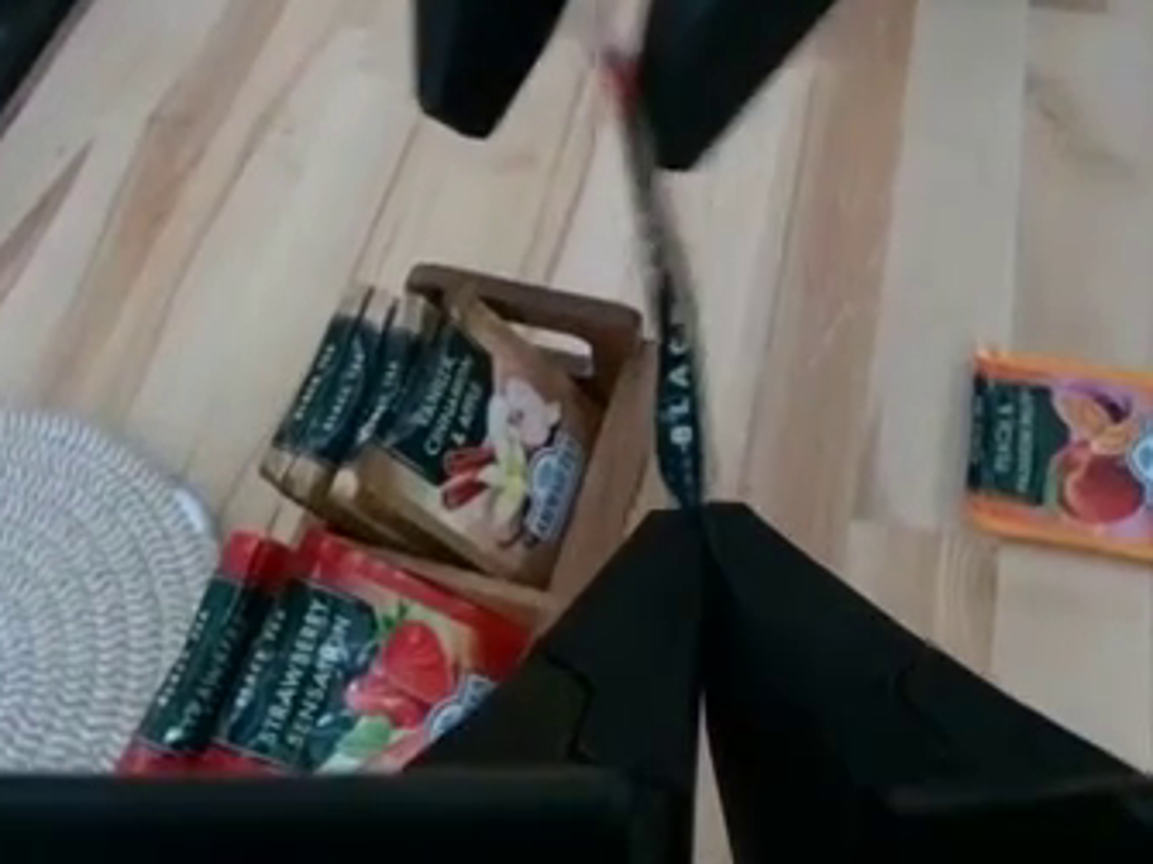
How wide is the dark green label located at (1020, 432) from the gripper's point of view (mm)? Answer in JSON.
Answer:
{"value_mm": 28}
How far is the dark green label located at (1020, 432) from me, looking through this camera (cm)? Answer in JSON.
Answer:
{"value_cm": 34.7}
